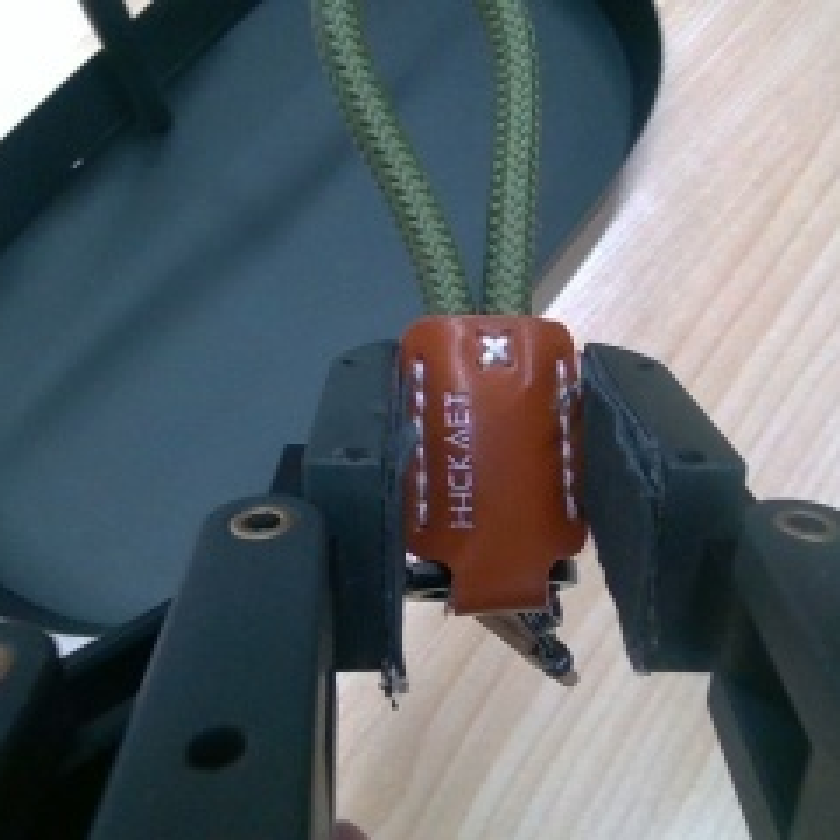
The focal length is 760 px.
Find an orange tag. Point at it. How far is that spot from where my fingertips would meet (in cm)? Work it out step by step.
Where the fingertips would meet: pixel (478, 387), depth ≈ 10.8 cm
Orange tag: pixel (488, 362), depth ≈ 9.7 cm
Ahead = object depth - fingertip depth = 9.7 - 10.8 = -1.1 cm
Right of the fingertips ≈ 0.1 cm
Down from the fingertips ≈ -0.3 cm
Total distance = √(ahead² + right² + down²) = √((-1.1)² + 0.1² + (-0.3)²) = 1.1 cm
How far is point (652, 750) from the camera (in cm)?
23.0
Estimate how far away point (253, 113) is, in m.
0.271
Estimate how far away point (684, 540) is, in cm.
8.0
